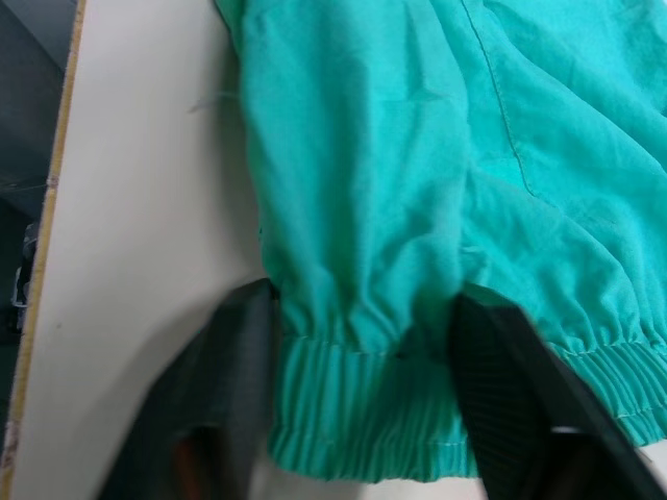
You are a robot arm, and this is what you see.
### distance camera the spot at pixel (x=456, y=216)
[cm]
Maybe 9.9 centimetres.

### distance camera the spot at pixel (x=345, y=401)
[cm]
Maybe 8.3 centimetres.

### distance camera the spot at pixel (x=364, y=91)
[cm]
Maybe 9.8 centimetres.

